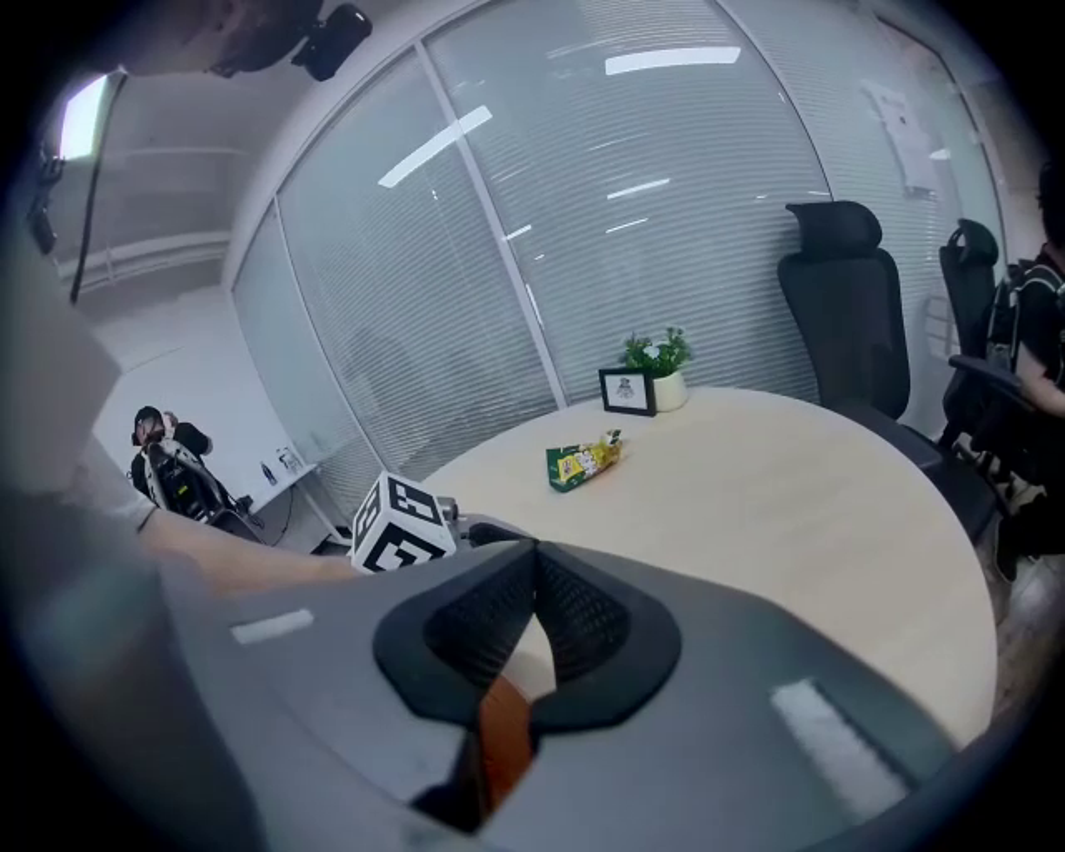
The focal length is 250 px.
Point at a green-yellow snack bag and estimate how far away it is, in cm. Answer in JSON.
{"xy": [584, 463], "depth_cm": 43.8}
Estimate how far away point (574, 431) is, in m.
0.615
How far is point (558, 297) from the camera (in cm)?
71.4
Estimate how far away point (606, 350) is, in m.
0.747
